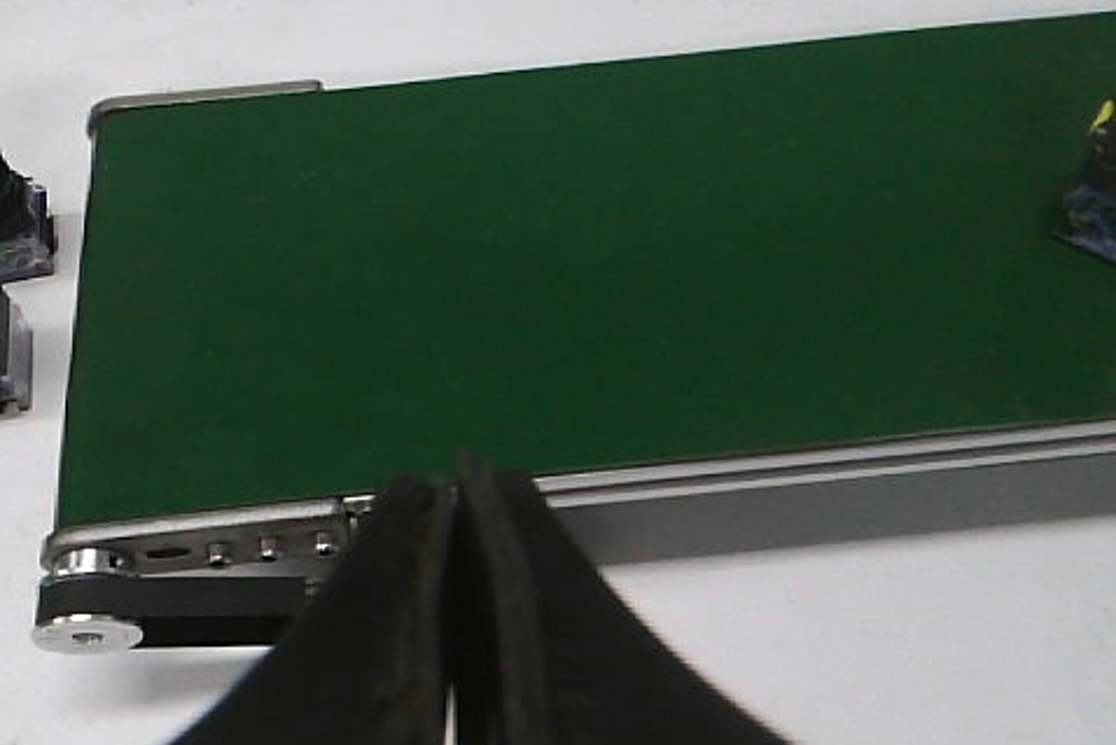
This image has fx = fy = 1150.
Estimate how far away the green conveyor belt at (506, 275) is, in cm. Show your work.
Actual span: about 29.2 cm
Edges: (78, 319), (1049, 221)
Span in pixels = sqrt((1049 - 78)^2 + (319 - 221)^2) = 976 px
Depth = focal length * actual span / span in pixels = 1150 * 29.2 / 976 = 34.4 cm
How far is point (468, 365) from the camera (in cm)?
32.9
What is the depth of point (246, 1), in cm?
51.4
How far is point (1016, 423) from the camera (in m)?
0.314
